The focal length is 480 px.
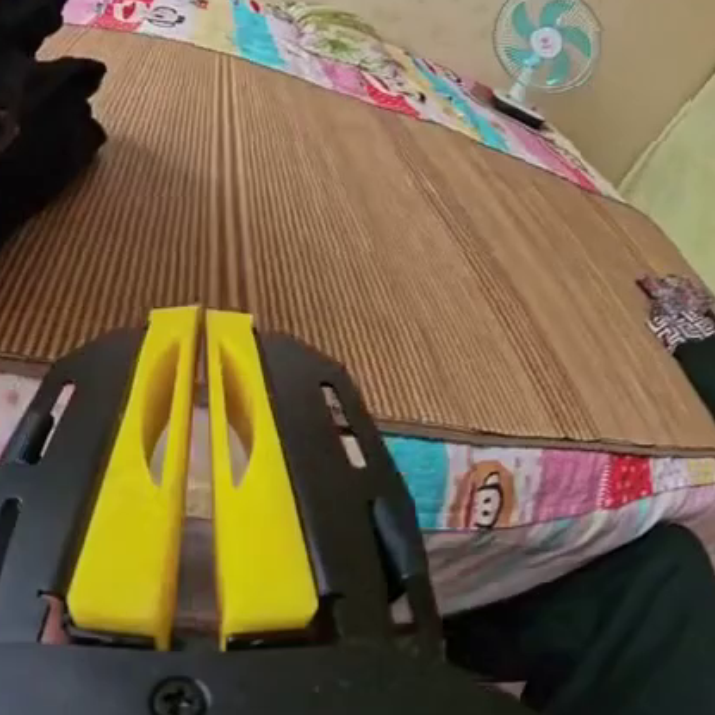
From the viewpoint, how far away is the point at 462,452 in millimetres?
441

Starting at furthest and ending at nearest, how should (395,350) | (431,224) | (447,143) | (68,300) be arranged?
(447,143)
(431,224)
(395,350)
(68,300)

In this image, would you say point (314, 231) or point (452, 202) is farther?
point (452, 202)

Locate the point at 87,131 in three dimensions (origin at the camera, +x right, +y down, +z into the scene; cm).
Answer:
(-28.1, -24.8, 43.0)

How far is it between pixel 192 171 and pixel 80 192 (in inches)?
5.85

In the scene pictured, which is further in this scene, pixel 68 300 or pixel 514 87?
pixel 514 87

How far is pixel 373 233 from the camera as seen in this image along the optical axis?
617 millimetres

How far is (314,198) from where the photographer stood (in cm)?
61.3

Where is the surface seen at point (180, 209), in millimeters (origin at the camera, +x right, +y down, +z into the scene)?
(-183, -158, 473)

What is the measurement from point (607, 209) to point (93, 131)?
1.311 meters

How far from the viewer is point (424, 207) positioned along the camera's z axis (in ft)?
2.451

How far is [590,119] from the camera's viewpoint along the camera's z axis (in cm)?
200.9

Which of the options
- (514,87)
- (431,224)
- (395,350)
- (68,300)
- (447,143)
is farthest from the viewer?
(514,87)

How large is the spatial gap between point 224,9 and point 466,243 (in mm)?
1103

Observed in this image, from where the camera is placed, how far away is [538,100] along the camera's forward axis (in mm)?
1893

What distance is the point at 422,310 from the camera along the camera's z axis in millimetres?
549

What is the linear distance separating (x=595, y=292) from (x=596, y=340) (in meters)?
0.167

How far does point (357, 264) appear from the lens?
55.2 centimetres

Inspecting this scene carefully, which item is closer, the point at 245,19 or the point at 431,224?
the point at 431,224

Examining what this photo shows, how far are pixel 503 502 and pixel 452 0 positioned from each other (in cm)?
181.2

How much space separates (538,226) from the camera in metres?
0.933

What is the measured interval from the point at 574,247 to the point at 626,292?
0.455ft

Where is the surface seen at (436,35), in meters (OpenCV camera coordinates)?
(0.377, -1.189, 1.629)
